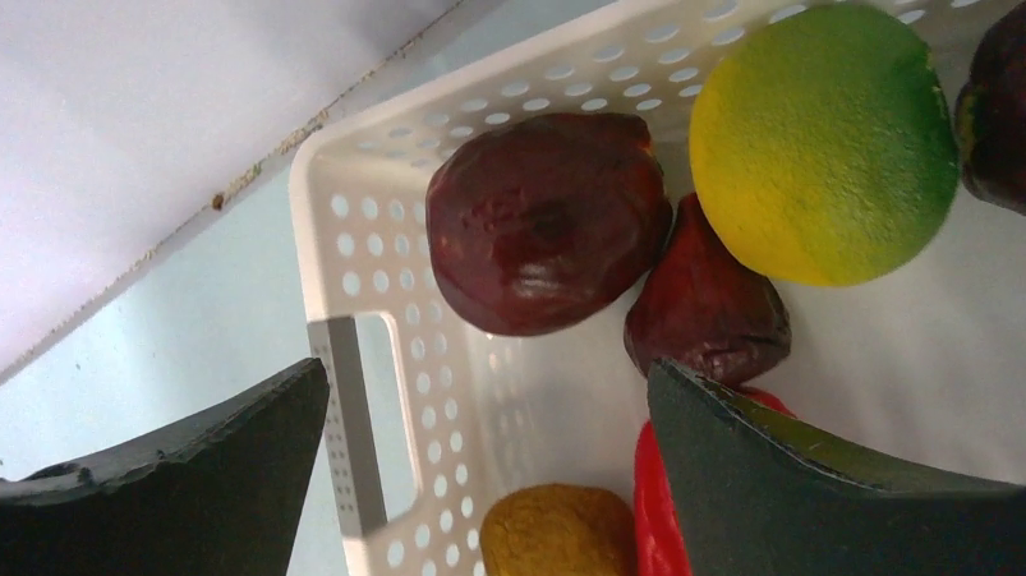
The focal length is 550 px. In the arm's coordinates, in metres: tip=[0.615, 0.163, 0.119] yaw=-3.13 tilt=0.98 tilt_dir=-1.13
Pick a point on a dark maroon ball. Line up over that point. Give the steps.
Dark maroon ball: pixel (543, 224)
Going straight down, the gripper lands at: (604, 345)
Error right in the image ≈ 0.003 m
Error up in the image ≈ 0.042 m
Image right, in the arm's axes = (cos(yaw), sin(yaw)) = (cos(-3.13), sin(-3.13)) = (-1.000, -0.012)
Image up, in the arm's axes = (-sin(yaw), cos(yaw)) = (0.012, -1.000)
Move = error right × image right + error up × image up = 0.003 × (-1.000, -0.012) + 0.042 × (0.012, -1.000) = (-0.002, -0.042) m
Target = tip + move = (0.615, 0.163) + (-0.002, -0.042) = (0.613, 0.121) m
Distance to move = √((-0.002)² + (-0.042)²) = 0.042 m
Lined up to begin with (within 0.02 m)? 0.042 ≥ 0.02, so no
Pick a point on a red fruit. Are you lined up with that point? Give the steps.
Red fruit: pixel (658, 524)
Going straight down, the gripper lands at: (604, 345)
Error right in the image ≈ 0.036 m
Error up in the image ≈ -0.049 m
Image right, in the arm's axes = (cos(yaw), sin(yaw)) = (cos(-3.13), sin(-3.13)) = (-1.000, -0.012)
Image up, in the arm's axes = (-sin(yaw), cos(yaw)) = (0.012, -1.000)
Move = error right × image right + error up × image up = 0.036 × (-1.000, -0.012) + (-0.049) × (0.012, -1.000) = (-0.037, 0.049) m
Target = tip + move = (0.615, 0.163) + (-0.037, 0.049) = (0.578, 0.212) m
Distance to move = √((-0.037)² + 0.049²) = 0.061 m
Lined up (within 0.02 m)? 0.061 ≥ 0.02, so no
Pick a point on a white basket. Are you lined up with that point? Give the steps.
White basket: pixel (327, 217)
Going straight down, the gripper lands at: (604, 345)
Error right in the image ≈ -0.078 m
Error up in the image ≈ 0.049 m
Image right, in the arm's axes = (cos(yaw), sin(yaw)) = (cos(-3.13), sin(-3.13)) = (-1.000, -0.012)
Image up, in the arm's axes = (-sin(yaw), cos(yaw)) = (0.012, -1.000)
Move = error right × image right + error up × image up = -0.078 × (-1.000, -0.012) + 0.049 × (0.012, -1.000) = (0.079, -0.048) m
Target = tip + move = (0.615, 0.163) + (0.079, -0.048) = (0.694, 0.115) m
Distance to move = √(0.079² + (-0.048)²) = 0.092 m
Lined up (within 0.02 m)? 0.092 ≥ 0.02, so no
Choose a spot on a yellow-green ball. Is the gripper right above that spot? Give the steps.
Yellow-green ball: pixel (826, 142)
Going straight down, the gripper lands at: (604, 345)
Error right in the image ≈ 0.078 m
Error up in the image ≈ 0.058 m
Image right, in the arm's axes = (cos(yaw), sin(yaw)) = (cos(-3.13), sin(-3.13)) = (-1.000, -0.012)
Image up, in the arm's axes = (-sin(yaw), cos(yaw)) = (0.012, -1.000)
Move = error right × image right + error up × image up = 0.078 × (-1.000, -0.012) + 0.058 × (0.012, -1.000) = (-0.077, -0.059) m
Target = tip + move = (0.615, 0.163) + (-0.077, -0.059) = (0.538, 0.104) m
Distance to move = √((-0.077)² + (-0.059)²) = 0.097 m
Lined up (within 0.02 m)? 0.097 ≥ 0.02, so no
